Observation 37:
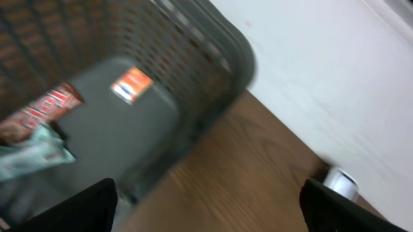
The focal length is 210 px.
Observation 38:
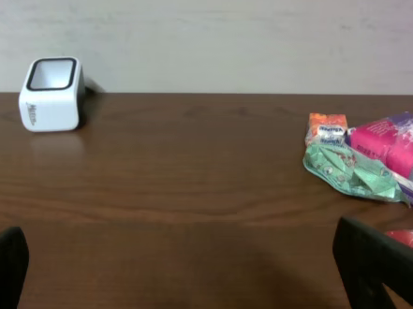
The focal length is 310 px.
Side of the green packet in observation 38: right.
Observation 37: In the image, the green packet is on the left.
